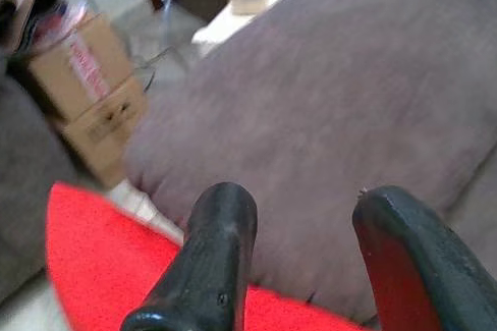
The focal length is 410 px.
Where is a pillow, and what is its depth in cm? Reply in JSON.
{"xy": [390, 72], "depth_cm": 33.0}
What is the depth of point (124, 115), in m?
1.10
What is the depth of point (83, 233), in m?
0.34
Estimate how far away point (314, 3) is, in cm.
39.6
